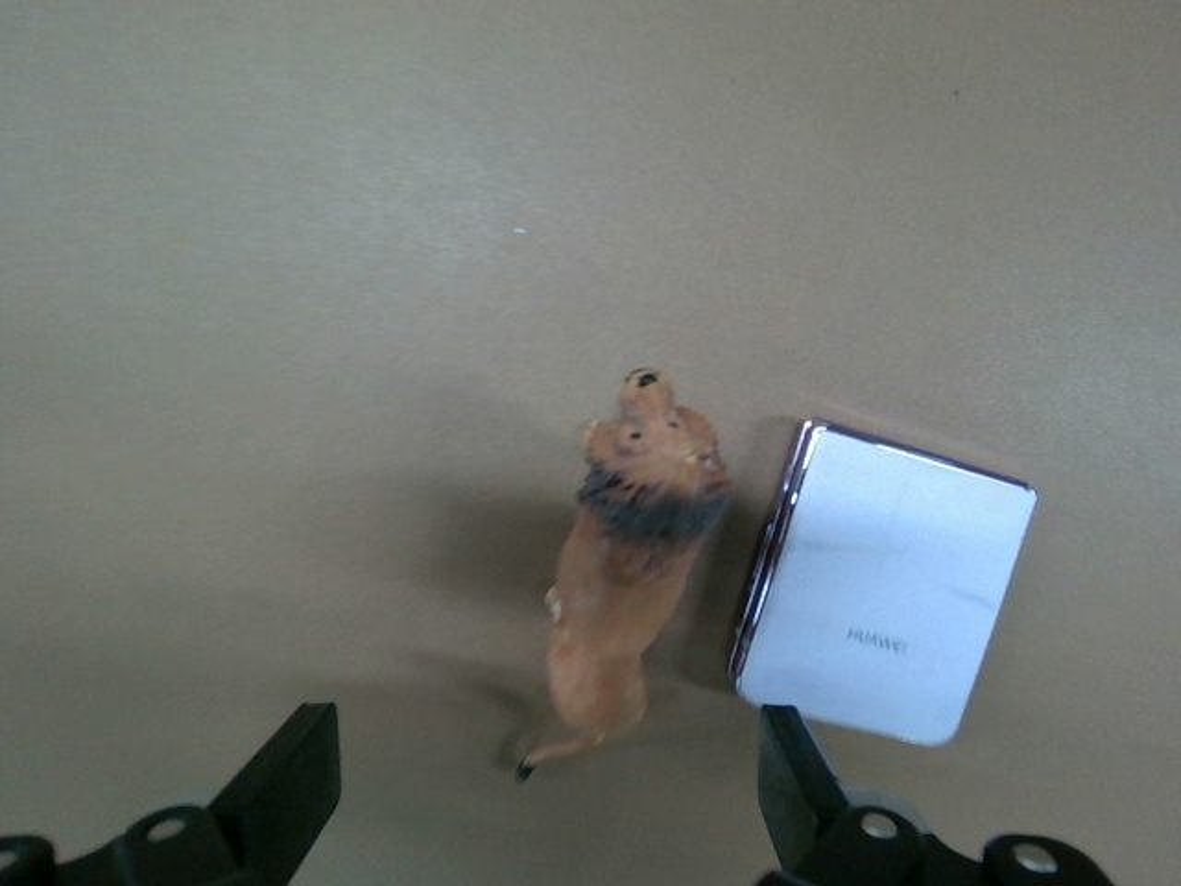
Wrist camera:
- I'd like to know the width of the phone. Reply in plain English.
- Close to 7.4 centimetres.
